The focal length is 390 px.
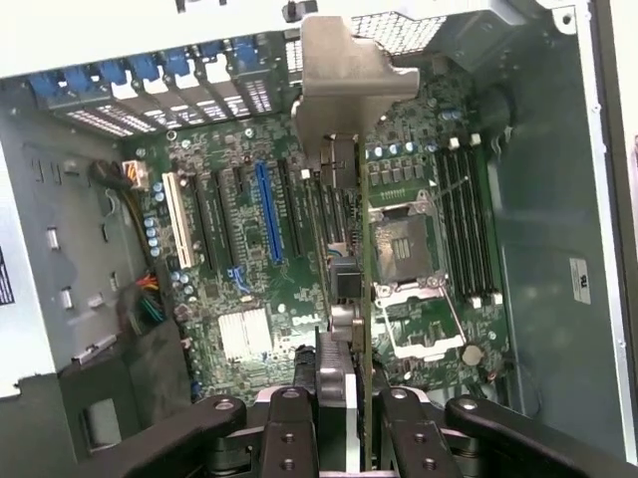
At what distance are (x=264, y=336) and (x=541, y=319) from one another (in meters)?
0.238

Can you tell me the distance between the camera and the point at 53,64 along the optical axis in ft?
0.668

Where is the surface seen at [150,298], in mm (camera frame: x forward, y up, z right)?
(329, -46, -141)

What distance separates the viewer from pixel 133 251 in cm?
34.2

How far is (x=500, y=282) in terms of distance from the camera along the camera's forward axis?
374 millimetres

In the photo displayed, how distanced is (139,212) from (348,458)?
313 mm

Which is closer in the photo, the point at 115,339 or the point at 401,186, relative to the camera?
the point at 115,339

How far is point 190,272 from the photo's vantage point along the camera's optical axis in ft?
1.189

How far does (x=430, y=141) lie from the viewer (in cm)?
36.2

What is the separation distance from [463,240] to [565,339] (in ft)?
0.393

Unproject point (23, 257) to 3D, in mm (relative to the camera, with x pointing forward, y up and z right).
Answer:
(217, -8, -165)

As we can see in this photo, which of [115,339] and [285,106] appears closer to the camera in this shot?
[115,339]

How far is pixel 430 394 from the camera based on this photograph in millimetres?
381

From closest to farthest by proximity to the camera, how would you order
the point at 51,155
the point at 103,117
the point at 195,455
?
the point at 195,455 → the point at 51,155 → the point at 103,117

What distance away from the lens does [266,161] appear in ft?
1.177

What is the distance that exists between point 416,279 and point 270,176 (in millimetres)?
165

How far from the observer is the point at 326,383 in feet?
0.372

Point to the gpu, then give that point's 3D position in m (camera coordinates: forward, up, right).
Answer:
(345, 178), at (0.123, 0.020, 0.009)
